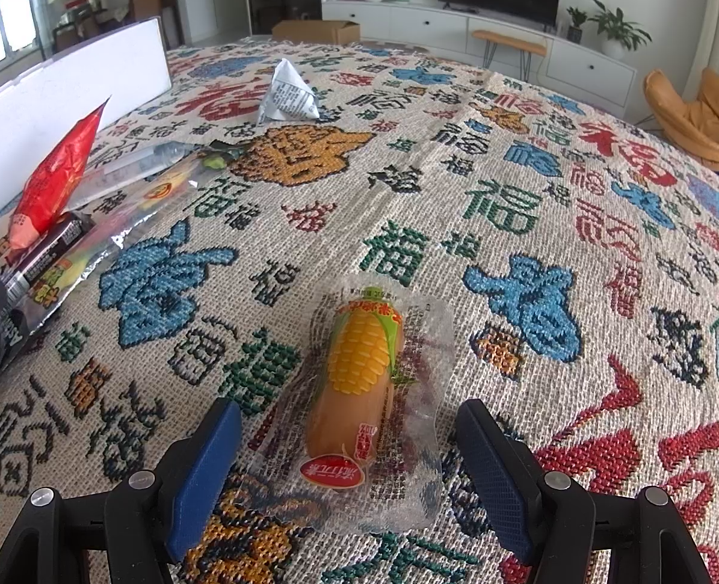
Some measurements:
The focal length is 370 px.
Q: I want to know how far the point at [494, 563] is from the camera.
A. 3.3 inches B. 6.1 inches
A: A. 3.3 inches
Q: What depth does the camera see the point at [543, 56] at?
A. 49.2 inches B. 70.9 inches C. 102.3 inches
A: B. 70.9 inches
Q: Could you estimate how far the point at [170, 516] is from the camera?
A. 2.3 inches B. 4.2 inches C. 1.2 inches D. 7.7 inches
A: A. 2.3 inches
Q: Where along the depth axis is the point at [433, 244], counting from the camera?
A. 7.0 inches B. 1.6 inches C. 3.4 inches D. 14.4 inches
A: A. 7.0 inches
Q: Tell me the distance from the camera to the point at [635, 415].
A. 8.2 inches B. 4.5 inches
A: B. 4.5 inches
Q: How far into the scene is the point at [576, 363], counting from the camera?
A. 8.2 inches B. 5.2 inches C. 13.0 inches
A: B. 5.2 inches
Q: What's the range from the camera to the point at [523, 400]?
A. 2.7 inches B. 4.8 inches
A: B. 4.8 inches
